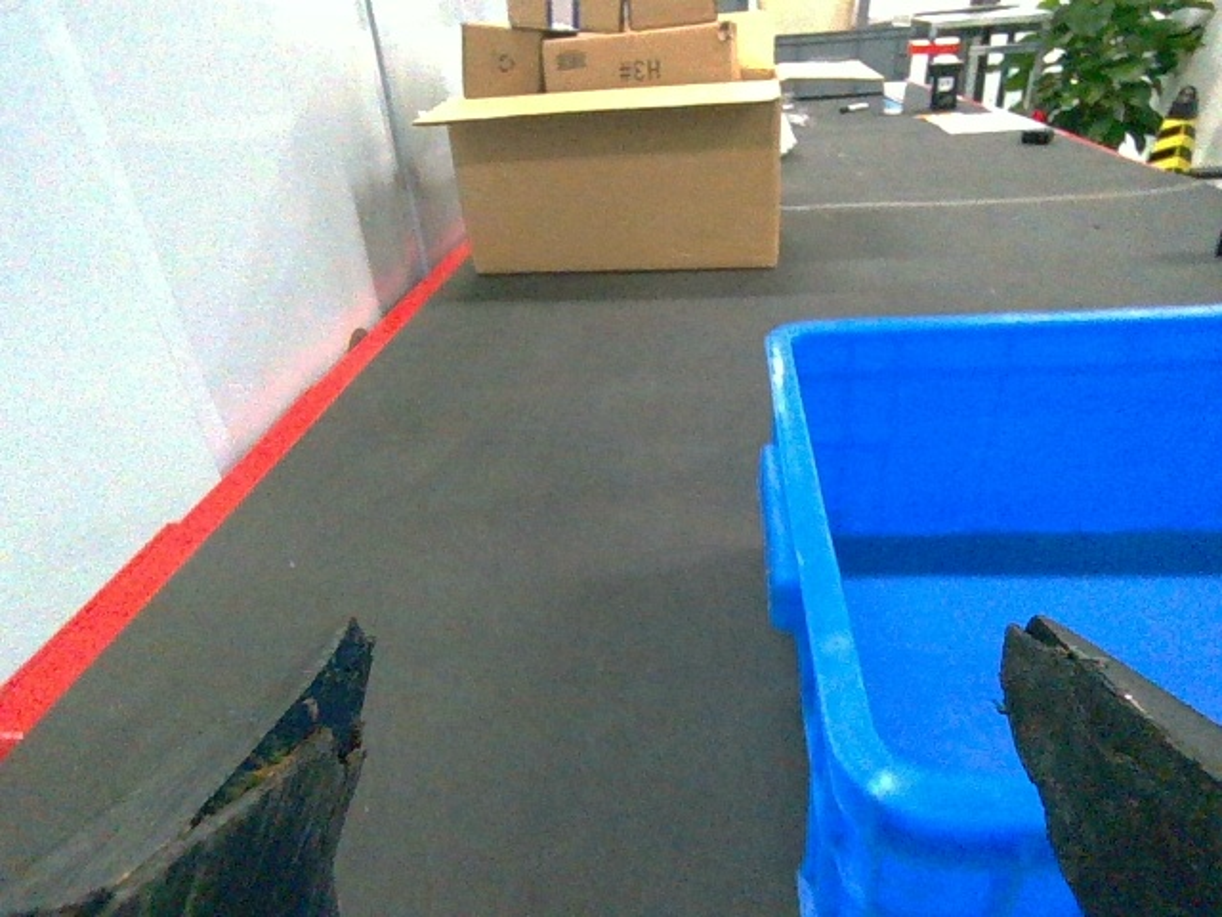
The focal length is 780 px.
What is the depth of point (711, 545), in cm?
57.2
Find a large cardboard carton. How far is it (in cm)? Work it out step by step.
Pixel: (684, 56)
Edges: (545, 66), (735, 51)
Span in pixels = sqrt((735 - 545)^2 + (66 - 51)^2) = 191 px
Actual span ≈ 25.3 cm
Distance from the camera = focal length * actual span / span in pixels = 780 * 25.3 / 191 = 103.3 cm
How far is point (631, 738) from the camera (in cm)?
43.1
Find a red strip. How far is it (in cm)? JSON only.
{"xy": [41, 682], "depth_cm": 51.0}
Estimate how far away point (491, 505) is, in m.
0.65
